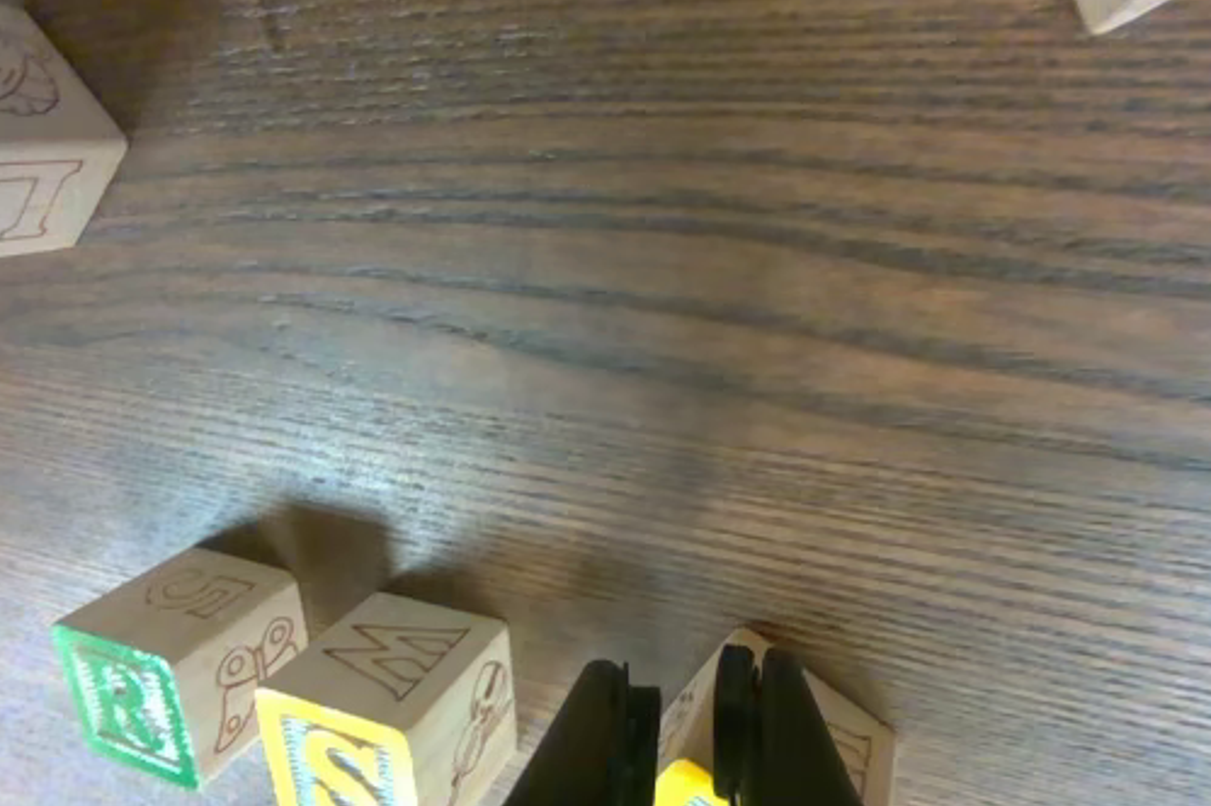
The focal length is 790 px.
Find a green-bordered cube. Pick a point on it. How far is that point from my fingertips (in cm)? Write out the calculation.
Where the fingertips would meet: at (637, 704), depth ~ 9.5 cm
Green-bordered cube: at (173, 646), depth ~ 13.8 cm
Forward = object depth - fingertip depth = 13.8 - 9.5 = 4.3 cm
Right of the fingertips ~ -8.2 cm
Down from the fingertips ~ 0.6 cm
Distance = sqrt(forward**2 + right**2 + down**2) = sqrt(4.3**2 + (-8.2)**2 + 0.6**2) = 9.3 cm
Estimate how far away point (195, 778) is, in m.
0.143
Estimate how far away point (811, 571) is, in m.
0.118
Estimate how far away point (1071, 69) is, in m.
0.087
